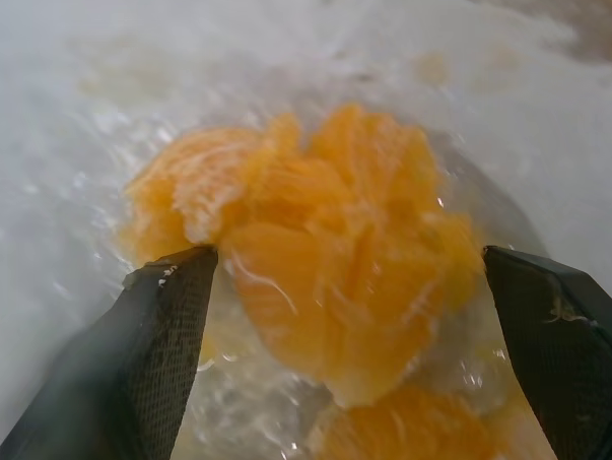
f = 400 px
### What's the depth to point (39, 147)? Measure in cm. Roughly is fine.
From where the picture was taken, point (39, 147) is about 12 cm away.

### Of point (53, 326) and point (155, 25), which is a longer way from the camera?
In this photo, of point (53, 326) and point (155, 25), the more distant one is point (155, 25).

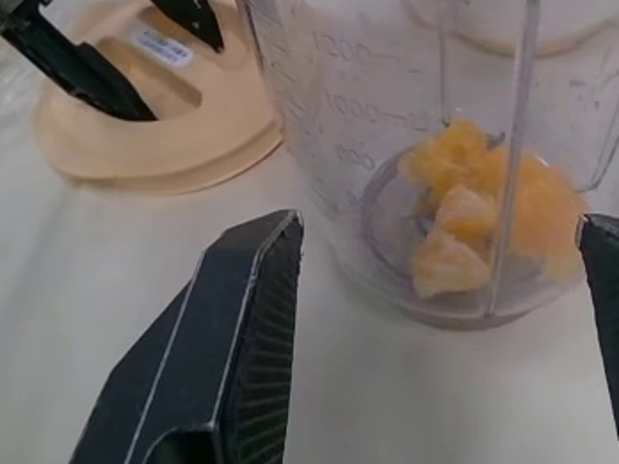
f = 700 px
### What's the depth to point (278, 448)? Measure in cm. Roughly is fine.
From where the picture was taken, point (278, 448) is about 8 cm away.

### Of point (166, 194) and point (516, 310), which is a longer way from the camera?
In this photo, of point (166, 194) and point (516, 310), the more distant one is point (166, 194).

